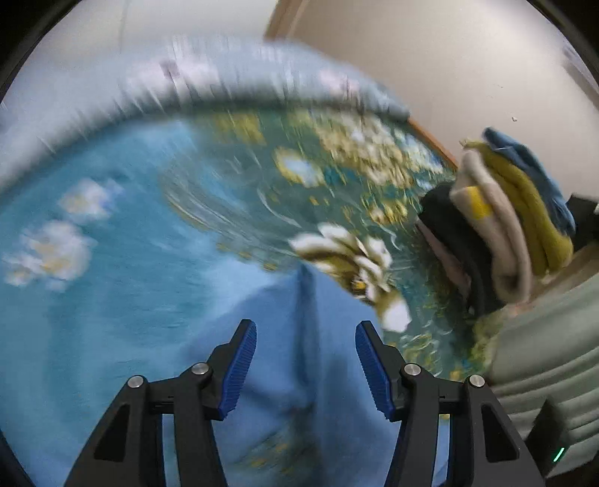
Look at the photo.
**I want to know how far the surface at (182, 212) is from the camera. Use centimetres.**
I'd estimate 23.2 centimeters.

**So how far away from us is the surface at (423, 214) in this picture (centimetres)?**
Its depth is about 32.2 centimeters.

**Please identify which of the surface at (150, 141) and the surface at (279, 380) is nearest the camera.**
The surface at (279, 380) is nearer the lens.

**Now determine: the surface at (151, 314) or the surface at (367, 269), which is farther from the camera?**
It's the surface at (367, 269).

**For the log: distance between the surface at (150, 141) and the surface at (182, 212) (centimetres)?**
roughly 17.4 centimeters

